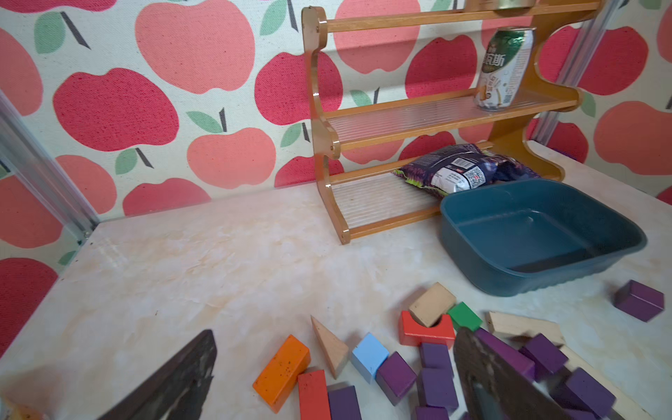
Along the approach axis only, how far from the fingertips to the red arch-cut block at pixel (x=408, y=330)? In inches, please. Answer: 5 in
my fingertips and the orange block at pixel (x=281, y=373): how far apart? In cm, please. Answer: 20 cm
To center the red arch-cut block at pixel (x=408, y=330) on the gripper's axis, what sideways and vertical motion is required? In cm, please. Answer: 9 cm right / 16 cm down
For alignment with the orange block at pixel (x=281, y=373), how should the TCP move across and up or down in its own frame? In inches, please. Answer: 2 in left / 7 in down
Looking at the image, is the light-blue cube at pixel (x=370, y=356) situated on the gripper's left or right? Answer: right
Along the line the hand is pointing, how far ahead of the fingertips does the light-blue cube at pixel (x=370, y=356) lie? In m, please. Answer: 0.09 m
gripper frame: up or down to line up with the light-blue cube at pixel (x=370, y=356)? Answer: down
